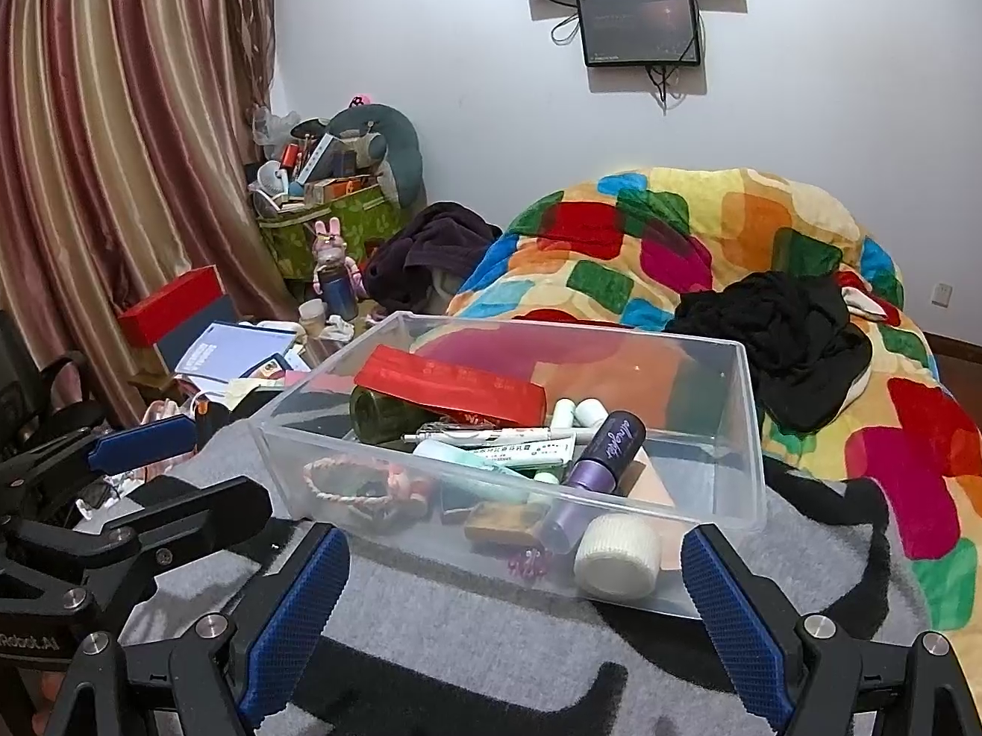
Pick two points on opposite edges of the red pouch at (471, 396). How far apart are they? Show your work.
Actual size ≈ 12.6 cm
Edge pixels: (361, 369), (545, 414)
Apparent size = sqrt((545 - 361)^2 + (414 - 369)^2) = 189 px
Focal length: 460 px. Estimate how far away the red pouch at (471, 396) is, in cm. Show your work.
Distance from the camera = focal length * actual size / apparent size = 460 * 12.6 / 189 = 30.7 cm
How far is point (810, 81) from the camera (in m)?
0.992
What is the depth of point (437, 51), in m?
1.410
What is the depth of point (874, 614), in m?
0.163
